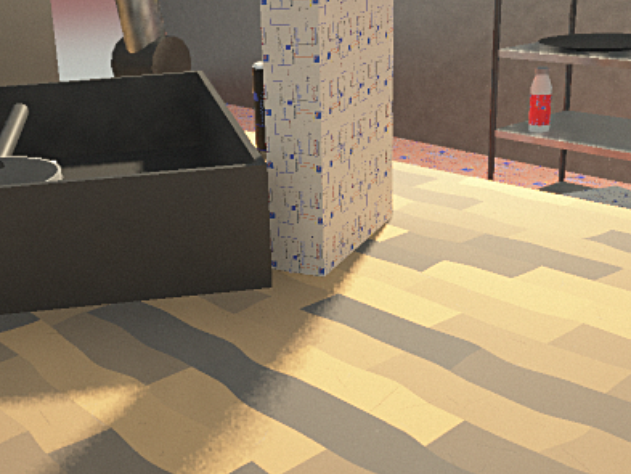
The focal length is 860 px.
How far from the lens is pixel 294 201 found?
2.690 feet

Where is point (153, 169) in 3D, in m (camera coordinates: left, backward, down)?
(0.233, -1.221, -0.098)

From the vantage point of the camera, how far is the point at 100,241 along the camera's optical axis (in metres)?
0.760

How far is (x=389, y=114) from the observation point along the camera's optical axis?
3.121ft

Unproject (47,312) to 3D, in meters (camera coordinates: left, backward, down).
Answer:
(0.244, -0.765, 0.069)

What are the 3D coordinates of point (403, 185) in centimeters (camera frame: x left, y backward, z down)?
(-11.2, -112.1, -6.6)

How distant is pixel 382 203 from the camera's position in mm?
966

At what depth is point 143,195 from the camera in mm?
755

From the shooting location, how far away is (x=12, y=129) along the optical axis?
3.263ft

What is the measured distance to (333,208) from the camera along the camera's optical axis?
2.734ft

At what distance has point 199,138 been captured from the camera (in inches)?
53.13

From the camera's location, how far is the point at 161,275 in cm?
78.3
